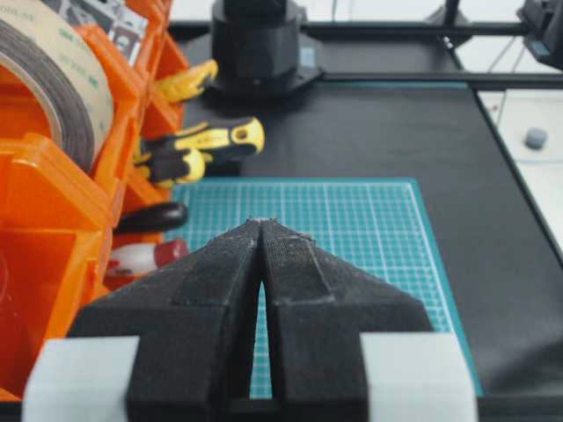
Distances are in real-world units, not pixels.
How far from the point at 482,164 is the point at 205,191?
0.343 metres

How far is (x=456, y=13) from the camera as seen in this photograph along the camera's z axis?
93.3 cm

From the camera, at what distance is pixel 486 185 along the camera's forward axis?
26.18 inches

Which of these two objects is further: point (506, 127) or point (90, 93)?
point (506, 127)

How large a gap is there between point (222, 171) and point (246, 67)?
18.7 cm

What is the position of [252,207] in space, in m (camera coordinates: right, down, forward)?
(-0.020, 0.000, 0.616)

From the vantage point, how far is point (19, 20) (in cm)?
23.7

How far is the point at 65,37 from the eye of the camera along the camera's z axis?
0.826 feet

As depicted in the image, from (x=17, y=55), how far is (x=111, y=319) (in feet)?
0.677

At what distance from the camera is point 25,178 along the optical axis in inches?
9.03

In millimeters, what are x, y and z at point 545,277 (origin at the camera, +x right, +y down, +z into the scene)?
(276, 70, 561)

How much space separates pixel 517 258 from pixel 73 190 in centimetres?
48.3

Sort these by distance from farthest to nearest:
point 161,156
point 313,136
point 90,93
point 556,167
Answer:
point 556,167
point 313,136
point 161,156
point 90,93

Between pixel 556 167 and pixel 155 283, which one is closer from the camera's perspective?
pixel 155 283

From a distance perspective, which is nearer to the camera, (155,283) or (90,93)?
(155,283)

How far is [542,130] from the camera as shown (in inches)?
76.43

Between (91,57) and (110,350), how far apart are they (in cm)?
22.5

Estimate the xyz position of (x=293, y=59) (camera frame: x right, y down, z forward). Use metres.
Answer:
(0.032, -0.211, 0.794)

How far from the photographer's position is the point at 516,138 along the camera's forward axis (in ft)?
6.513

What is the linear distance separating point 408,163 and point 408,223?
114 millimetres

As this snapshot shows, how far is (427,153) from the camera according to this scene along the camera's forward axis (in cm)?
70.5

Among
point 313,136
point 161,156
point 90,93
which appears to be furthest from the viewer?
point 313,136

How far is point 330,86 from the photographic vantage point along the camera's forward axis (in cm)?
81.6
